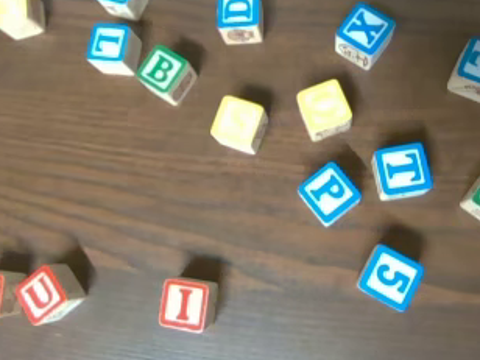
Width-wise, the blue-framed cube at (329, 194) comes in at 0.032 metres.
